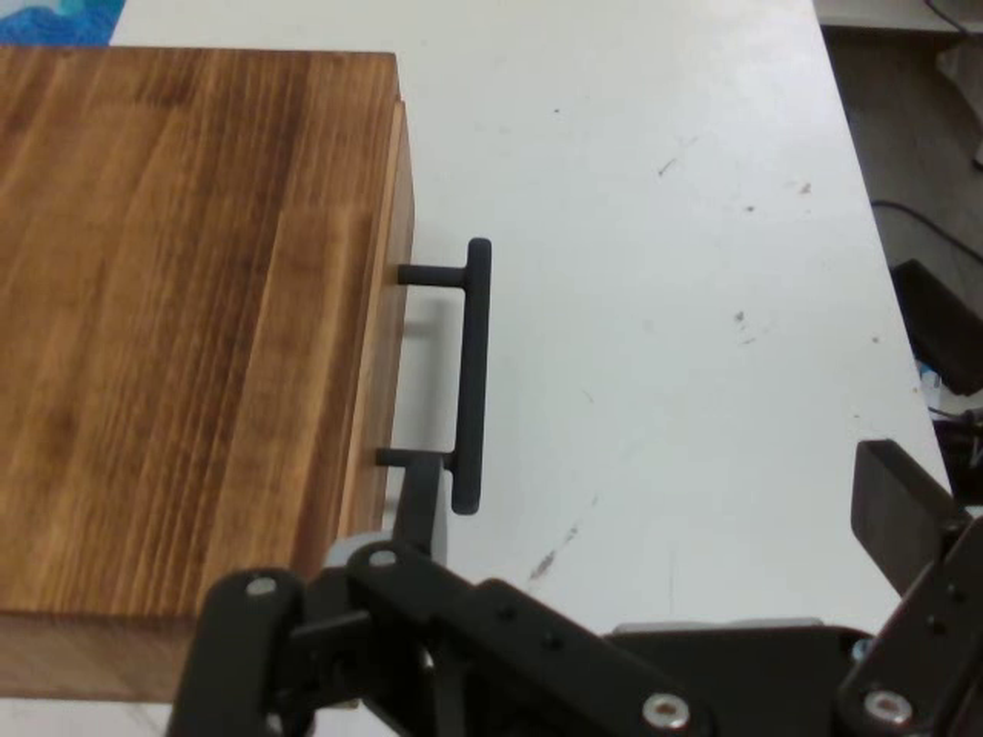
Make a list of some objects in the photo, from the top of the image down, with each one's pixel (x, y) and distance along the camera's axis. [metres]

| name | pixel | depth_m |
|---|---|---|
| blue cloth | [77, 22] | 0.761 |
| wooden drawer box | [201, 301] | 0.447 |

